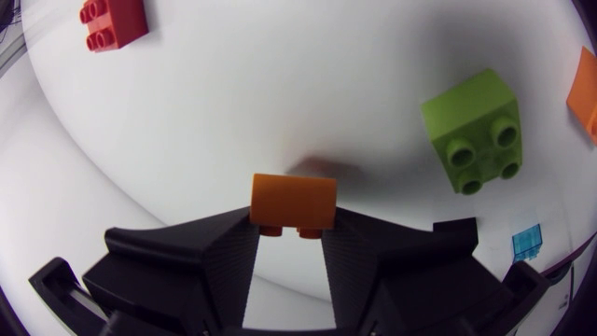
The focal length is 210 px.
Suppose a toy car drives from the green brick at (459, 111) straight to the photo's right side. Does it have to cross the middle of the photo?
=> No
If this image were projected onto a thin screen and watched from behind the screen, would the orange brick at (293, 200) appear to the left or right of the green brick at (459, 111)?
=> Right
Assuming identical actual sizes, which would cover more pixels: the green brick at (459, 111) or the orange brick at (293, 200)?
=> The green brick
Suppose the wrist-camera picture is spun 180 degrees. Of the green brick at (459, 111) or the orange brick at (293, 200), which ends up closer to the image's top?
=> The orange brick
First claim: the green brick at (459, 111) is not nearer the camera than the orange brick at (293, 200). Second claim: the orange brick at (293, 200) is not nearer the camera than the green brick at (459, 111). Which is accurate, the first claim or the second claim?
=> The second claim
